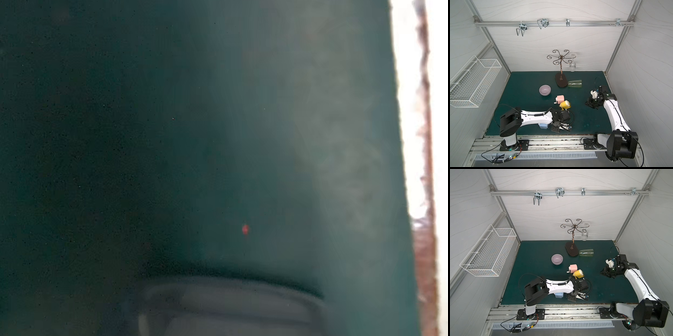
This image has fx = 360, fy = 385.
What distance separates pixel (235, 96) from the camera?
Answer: 71mm
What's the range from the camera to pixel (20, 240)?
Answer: 83mm
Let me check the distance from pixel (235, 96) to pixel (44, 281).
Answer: 62mm
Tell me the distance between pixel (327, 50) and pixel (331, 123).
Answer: 12mm
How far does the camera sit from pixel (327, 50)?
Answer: 68mm
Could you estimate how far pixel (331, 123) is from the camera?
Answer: 72mm
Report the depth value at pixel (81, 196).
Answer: 79mm
